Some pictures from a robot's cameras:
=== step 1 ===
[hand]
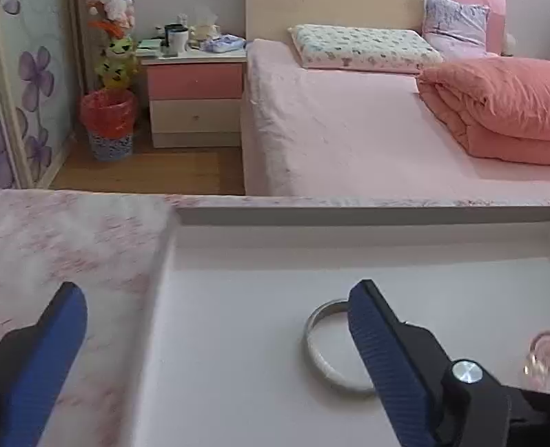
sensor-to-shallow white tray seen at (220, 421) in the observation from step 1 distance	194 mm.
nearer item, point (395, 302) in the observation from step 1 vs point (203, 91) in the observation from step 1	Point (395, 302) in the observation from step 1.
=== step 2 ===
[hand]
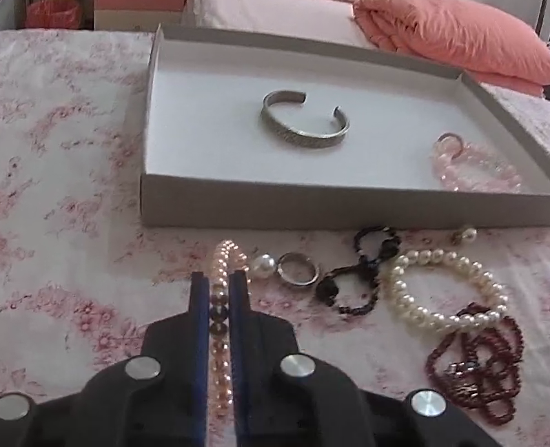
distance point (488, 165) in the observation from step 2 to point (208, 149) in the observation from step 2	241 mm.
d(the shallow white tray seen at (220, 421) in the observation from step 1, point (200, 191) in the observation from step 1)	1573 mm.
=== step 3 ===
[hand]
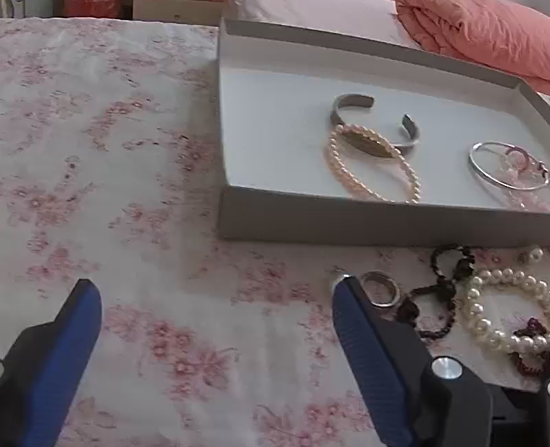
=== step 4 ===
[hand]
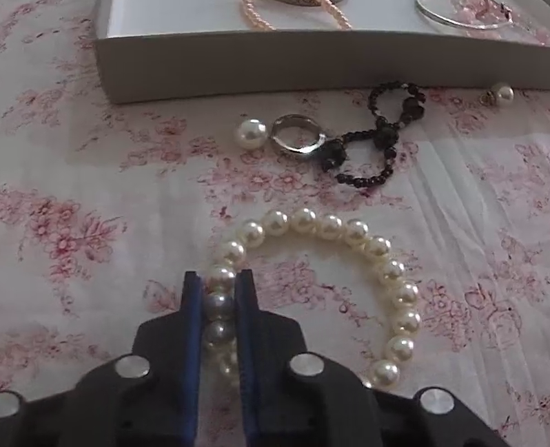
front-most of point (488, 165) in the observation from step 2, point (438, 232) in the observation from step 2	Point (438, 232) in the observation from step 2.
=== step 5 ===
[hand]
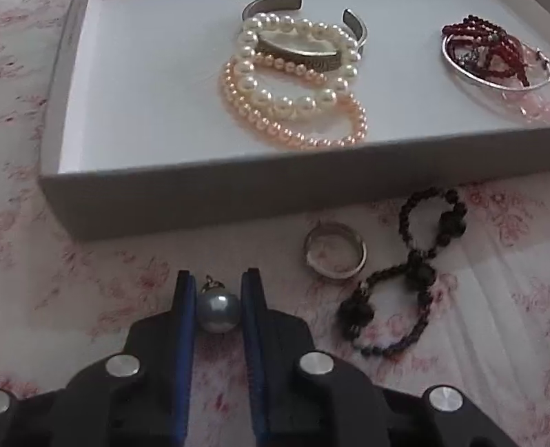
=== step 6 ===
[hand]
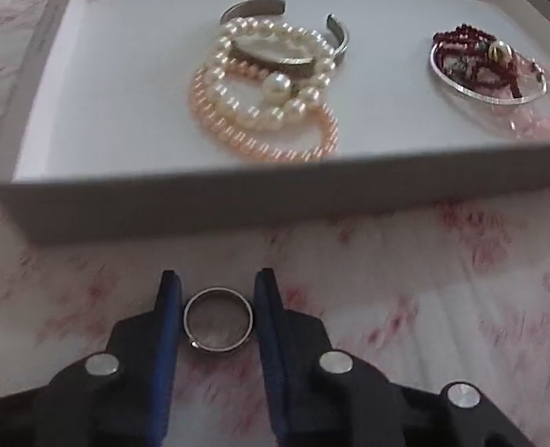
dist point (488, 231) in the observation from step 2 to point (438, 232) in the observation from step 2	48 mm.
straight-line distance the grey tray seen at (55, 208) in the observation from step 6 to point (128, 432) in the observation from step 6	77 mm.
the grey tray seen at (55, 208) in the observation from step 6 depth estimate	114 mm.
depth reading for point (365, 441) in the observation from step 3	152 mm.
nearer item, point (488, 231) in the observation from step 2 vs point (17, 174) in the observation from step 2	Point (17, 174) in the observation from step 2.
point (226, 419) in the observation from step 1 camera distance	196 mm.
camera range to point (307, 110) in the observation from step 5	169 mm.
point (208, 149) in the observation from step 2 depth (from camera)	270 mm.
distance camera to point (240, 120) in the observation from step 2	302 mm.
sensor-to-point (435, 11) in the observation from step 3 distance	1233 mm.
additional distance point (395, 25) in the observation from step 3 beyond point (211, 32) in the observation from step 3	1049 mm.
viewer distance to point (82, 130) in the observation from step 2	259 mm.
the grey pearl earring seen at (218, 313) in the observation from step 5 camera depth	120 mm.
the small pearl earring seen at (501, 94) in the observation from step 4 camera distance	197 mm.
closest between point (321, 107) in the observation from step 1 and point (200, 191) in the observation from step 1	Point (321, 107) in the observation from step 1.
